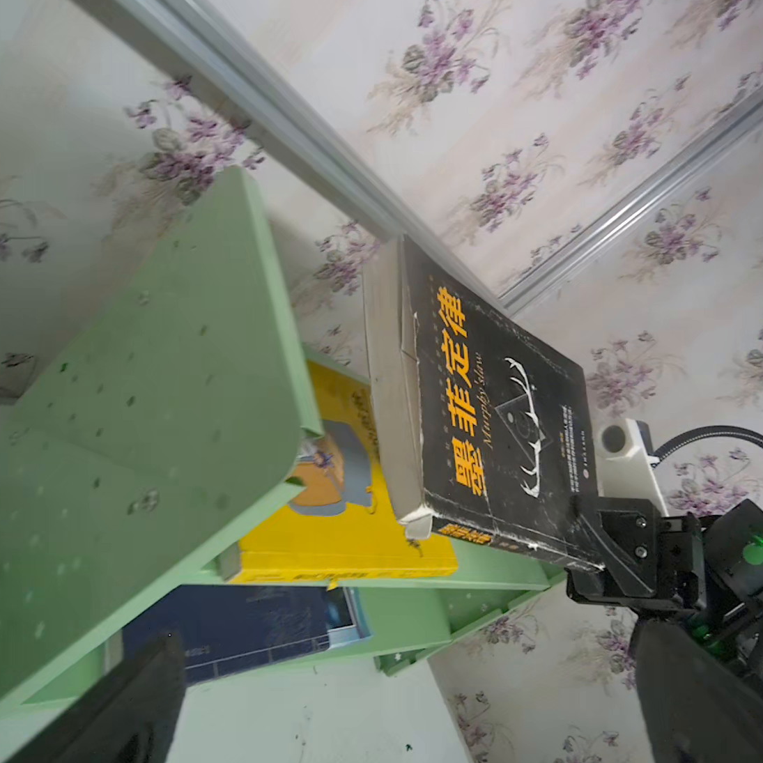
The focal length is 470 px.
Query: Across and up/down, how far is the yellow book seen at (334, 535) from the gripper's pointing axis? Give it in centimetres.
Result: It's 4.4 centimetres left and 10.5 centimetres down in the gripper's frame.
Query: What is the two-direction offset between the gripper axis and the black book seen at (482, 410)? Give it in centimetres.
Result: The alignment correction needed for the black book seen at (482, 410) in the gripper's own frame is 4.0 centimetres right and 4.0 centimetres down.
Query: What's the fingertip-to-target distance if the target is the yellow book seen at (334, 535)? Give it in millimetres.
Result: My estimate: 184 millimetres.
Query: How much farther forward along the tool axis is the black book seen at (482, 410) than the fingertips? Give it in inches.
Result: Around 6.5 inches to go.
